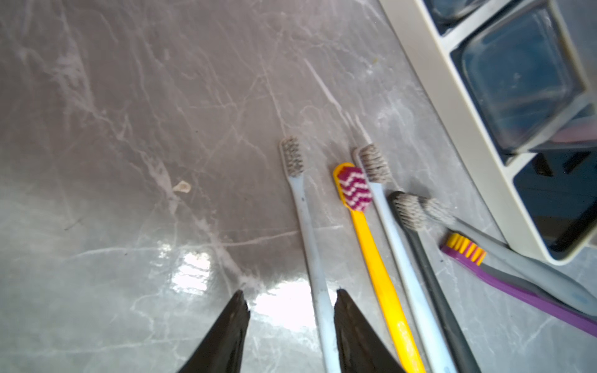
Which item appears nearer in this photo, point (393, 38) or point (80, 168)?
point (80, 168)

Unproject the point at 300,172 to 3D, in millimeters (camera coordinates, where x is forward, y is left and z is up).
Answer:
(118, -4, 6)

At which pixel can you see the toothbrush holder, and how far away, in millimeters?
(481, 135), 118 millimeters

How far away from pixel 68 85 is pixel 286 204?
11.5cm

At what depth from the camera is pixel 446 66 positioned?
0.110 metres

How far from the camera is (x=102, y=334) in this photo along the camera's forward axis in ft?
0.348

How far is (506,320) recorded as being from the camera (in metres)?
0.154

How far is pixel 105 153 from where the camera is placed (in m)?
0.101

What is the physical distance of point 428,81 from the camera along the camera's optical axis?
0.122 m

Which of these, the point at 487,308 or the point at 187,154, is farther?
the point at 487,308

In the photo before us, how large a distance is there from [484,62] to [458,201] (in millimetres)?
77

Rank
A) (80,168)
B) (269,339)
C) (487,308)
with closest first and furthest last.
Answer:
(80,168), (269,339), (487,308)

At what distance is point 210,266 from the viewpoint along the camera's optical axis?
0.371ft

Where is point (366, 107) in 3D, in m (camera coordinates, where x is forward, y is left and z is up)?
(0.122, -0.043, 0.042)

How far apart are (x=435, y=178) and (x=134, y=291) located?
18.4cm

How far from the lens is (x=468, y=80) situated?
11.4cm

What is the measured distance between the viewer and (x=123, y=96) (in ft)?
0.329
